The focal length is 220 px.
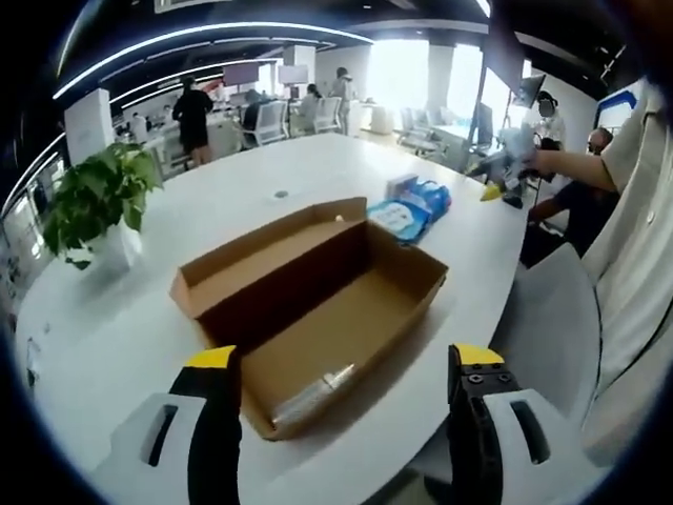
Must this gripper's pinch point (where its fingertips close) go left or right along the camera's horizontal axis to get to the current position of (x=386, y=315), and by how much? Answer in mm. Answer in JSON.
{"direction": "right", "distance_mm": 65}

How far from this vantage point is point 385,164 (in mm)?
818

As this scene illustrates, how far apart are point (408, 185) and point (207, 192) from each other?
0.629 m

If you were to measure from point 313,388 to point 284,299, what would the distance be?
0.130 meters

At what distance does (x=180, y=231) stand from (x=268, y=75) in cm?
570.8

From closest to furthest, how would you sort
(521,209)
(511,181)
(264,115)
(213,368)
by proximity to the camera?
(213,368) → (511,181) → (521,209) → (264,115)

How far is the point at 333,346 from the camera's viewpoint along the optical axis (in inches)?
11.02

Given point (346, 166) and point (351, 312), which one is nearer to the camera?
point (351, 312)

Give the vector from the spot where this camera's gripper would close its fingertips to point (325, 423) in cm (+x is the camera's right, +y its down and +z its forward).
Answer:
(-2.0, 15.1, 7.6)

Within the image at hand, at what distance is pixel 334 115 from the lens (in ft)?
9.617

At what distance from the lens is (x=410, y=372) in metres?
0.252

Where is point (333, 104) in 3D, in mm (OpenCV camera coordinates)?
(-164, -2170, 2792)

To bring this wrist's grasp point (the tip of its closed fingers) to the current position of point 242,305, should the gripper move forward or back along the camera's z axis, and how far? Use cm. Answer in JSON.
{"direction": "forward", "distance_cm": 12.0}

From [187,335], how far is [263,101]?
2.786 m

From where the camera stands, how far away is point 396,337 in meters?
0.230

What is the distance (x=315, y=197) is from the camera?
1.925 feet

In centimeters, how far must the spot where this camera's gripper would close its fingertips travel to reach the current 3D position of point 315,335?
18.4

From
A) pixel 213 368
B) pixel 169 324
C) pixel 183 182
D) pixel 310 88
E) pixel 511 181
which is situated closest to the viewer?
pixel 213 368

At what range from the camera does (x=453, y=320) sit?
12.37 inches

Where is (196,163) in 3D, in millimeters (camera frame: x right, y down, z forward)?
(-1806, -1056, 2103)

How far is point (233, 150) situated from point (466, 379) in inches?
128.22

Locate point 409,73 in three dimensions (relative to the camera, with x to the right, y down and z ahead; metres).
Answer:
(1.484, -4.068, 3.727)

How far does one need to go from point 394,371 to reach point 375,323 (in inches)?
3.10

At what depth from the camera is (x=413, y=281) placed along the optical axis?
33.1 centimetres

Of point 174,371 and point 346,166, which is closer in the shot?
point 174,371

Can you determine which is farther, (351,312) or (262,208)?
(262,208)

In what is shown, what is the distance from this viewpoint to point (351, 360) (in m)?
0.266
